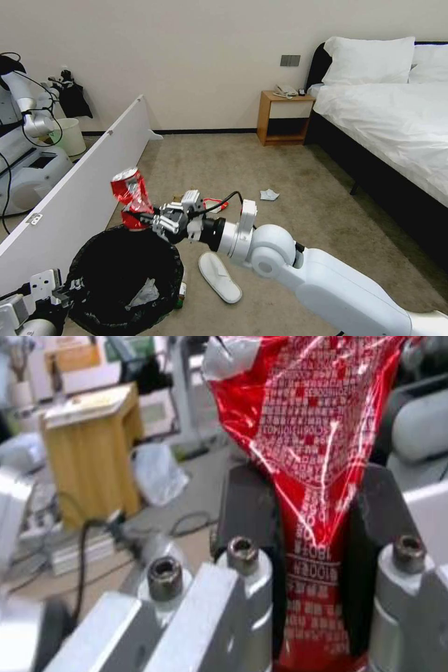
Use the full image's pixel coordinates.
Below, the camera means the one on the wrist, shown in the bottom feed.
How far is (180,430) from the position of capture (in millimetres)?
2854

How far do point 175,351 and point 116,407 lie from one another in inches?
39.49

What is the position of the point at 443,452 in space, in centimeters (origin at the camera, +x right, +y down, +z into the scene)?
(68.1, -11.8, 114.2)

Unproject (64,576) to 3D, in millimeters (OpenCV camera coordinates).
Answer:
(-594, 200, 1573)

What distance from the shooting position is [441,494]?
57.4 centimetres

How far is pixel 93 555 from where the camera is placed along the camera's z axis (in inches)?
65.73

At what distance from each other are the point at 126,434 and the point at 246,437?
77.13 inches

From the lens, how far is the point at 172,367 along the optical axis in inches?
110.34

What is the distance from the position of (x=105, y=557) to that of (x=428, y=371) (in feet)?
4.65

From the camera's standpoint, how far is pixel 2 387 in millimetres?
3097

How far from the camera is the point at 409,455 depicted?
115.1 cm

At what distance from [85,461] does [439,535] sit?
163.3 centimetres

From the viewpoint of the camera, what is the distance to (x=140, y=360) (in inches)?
112.43

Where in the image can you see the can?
[339, 385]

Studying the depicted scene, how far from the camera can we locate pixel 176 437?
2.83 m
